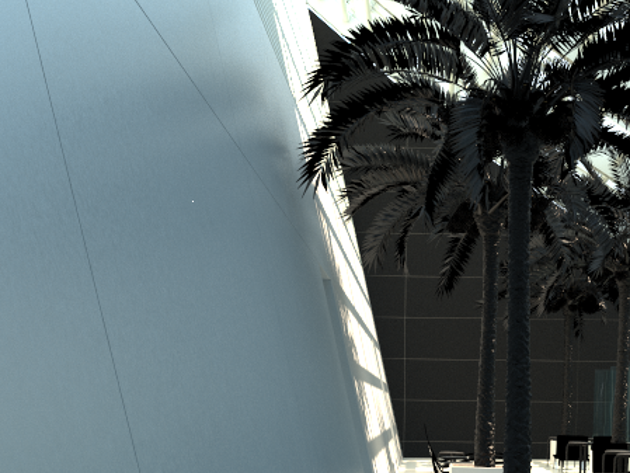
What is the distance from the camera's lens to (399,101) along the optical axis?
12.8 metres

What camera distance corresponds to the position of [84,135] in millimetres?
3978

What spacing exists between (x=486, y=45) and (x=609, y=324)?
24.9m

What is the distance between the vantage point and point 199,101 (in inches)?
279

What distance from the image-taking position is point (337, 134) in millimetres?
12728

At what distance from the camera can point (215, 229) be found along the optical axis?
21.1 feet

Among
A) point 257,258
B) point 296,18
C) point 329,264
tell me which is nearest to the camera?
point 257,258

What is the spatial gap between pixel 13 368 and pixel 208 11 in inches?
247

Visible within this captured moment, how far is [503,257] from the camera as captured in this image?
37.5m

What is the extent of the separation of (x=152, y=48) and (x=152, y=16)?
11.8 inches

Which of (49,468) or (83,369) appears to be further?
(83,369)

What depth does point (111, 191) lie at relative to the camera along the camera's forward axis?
4.15 m

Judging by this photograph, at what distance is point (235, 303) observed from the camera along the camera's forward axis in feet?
21.3

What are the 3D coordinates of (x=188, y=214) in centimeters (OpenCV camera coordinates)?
(-55, -8, 567)

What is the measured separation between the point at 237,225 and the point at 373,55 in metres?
4.86

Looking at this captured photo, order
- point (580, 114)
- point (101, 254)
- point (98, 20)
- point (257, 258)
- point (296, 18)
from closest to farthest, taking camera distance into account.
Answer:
point (101, 254) < point (98, 20) < point (257, 258) < point (580, 114) < point (296, 18)

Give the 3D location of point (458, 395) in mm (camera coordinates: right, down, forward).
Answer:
(4287, 4637, 37027)

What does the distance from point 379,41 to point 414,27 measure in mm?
1272

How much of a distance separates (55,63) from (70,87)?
5.2 inches

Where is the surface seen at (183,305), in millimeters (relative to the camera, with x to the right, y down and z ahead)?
(-514, 269, 4931)

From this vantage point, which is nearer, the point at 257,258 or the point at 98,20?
the point at 98,20

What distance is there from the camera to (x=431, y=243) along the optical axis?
124 ft

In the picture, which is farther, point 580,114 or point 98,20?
point 580,114
